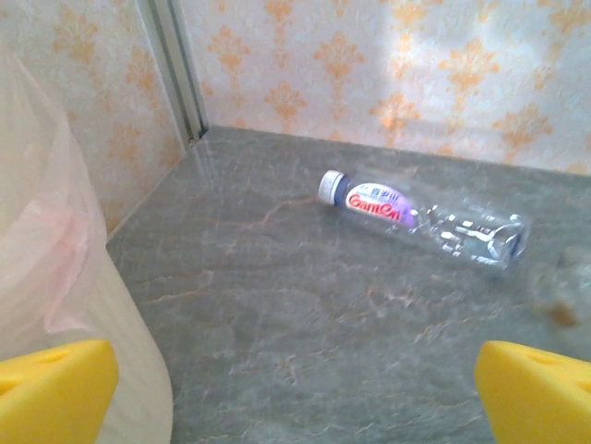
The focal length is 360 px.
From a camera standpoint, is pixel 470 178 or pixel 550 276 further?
pixel 470 178

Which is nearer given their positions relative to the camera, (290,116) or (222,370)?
(222,370)

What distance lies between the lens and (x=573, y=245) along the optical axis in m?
0.329

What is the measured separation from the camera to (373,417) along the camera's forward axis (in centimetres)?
24.0

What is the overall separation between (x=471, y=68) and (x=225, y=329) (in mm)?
359

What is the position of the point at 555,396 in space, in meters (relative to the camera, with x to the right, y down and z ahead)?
(0.049, 0.032, 0.067)

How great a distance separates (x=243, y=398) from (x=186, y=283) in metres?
0.117

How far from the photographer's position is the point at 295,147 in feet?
1.541

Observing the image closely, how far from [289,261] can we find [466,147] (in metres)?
0.266

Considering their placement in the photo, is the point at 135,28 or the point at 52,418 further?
the point at 135,28

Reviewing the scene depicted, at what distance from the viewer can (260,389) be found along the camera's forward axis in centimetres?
25.9

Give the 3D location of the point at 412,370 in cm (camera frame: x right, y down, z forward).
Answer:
(8.7, 10.6, 26.0)

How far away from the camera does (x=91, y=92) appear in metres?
0.388

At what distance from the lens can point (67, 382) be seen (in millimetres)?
76

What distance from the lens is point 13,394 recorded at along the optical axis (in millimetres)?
65

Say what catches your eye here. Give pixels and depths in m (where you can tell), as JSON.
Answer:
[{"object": "bin", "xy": [46, 277]}, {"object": "purple label", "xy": [380, 202], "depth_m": 0.316}]

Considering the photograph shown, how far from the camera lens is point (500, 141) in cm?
42.1

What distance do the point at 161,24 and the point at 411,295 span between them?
16.56 inches
